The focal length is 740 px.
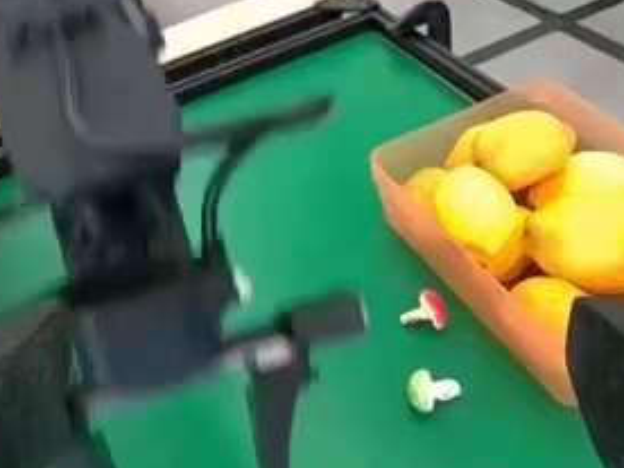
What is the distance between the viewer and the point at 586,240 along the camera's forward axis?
20.28 inches

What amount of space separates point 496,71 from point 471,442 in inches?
81.94

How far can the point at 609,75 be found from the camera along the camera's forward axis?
2.304m

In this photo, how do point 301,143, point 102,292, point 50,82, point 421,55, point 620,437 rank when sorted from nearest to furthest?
point 620,437, point 50,82, point 102,292, point 301,143, point 421,55

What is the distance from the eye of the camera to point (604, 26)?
2.510m

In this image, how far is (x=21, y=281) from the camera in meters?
0.660

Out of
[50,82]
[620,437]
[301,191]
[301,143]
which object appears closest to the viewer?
[620,437]

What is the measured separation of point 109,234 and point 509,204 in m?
0.321

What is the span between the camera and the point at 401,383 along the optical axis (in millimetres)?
531

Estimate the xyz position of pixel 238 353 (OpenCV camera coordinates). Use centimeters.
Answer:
(-3.2, 5.1, 31.7)

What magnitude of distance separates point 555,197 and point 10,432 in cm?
53.1

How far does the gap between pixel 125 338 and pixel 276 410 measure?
0.073 m

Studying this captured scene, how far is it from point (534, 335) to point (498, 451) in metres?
0.077

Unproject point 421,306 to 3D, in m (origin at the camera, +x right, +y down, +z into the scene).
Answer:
(0.080, 0.054, 0.564)

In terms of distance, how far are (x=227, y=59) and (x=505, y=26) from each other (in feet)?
6.393

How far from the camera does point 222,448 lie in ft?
1.670

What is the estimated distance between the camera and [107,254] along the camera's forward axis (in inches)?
11.87

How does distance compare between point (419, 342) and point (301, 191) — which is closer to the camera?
point (419, 342)

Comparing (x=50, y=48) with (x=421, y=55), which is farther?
(x=421, y=55)

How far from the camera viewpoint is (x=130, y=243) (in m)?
0.304

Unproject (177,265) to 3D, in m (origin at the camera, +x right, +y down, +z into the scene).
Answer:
(-0.055, 0.013, 0.295)

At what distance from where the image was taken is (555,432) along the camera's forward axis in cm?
49.2
